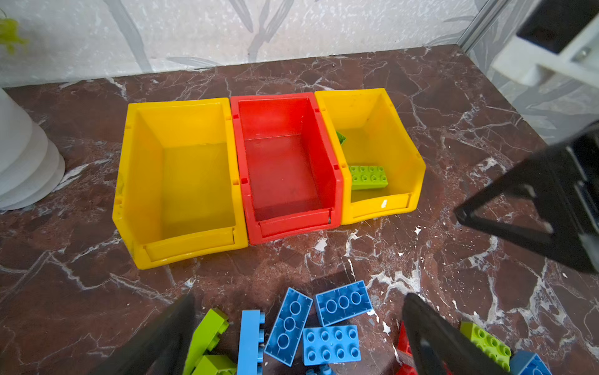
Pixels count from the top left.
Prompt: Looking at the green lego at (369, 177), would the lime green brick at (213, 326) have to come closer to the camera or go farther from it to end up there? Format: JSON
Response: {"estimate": "farther"}

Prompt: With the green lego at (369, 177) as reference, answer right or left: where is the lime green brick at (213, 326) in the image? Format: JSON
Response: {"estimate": "left"}

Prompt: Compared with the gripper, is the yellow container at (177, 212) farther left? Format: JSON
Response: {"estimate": true}

